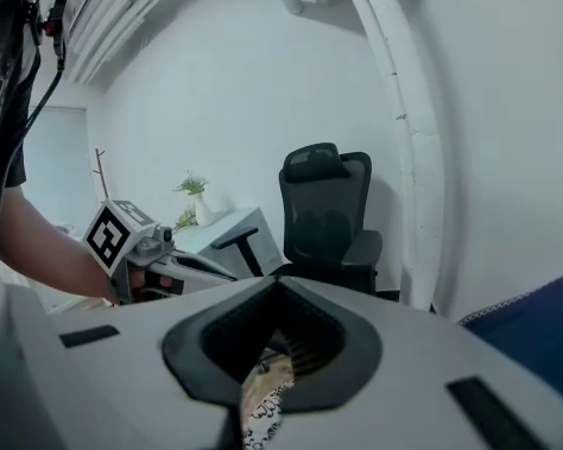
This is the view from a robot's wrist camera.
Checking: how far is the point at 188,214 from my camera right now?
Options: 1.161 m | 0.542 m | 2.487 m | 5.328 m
1.161 m
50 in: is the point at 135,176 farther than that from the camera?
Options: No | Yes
Yes
